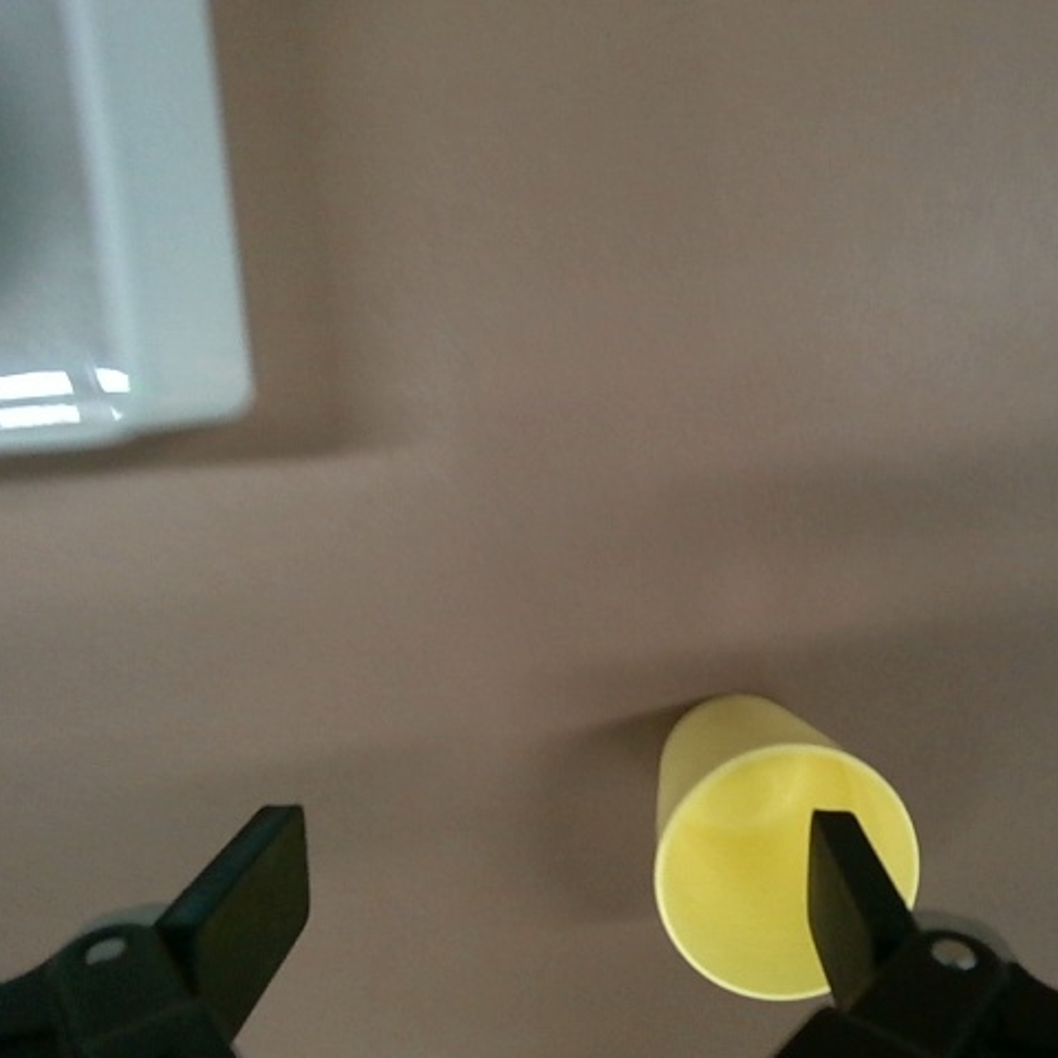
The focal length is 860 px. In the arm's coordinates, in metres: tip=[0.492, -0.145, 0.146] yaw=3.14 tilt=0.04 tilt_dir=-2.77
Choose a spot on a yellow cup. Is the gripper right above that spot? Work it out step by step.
Yellow cup: pixel (739, 935)
Spot straight below the gripper: (570, 677)
Error right in the image ≈ 0.051 m
Error up in the image ≈ -0.068 m
Image right, in the arm's axes = (cos(yaw), sin(yaw)) = (cos(3.14), sin(3.14)) = (-1.000, 0.002)
Image up, in the arm's axes = (-sin(yaw), cos(yaw)) = (-0.002, -1.000)
Move = error right · image right + error up · image up = 0.051 · (-1.000, 0.002) + (-0.068) · (-0.002, -1.000) = (-0.051, 0.068) m
Target = tip + move = (0.492, -0.145) + (-0.051, 0.068) = (0.441, -0.077) m
Length of the move = √((-0.051)² + 0.068²) = 0.085 m
Lined up (within 0.02 m)? 0.085 ≥ 0.02, so no
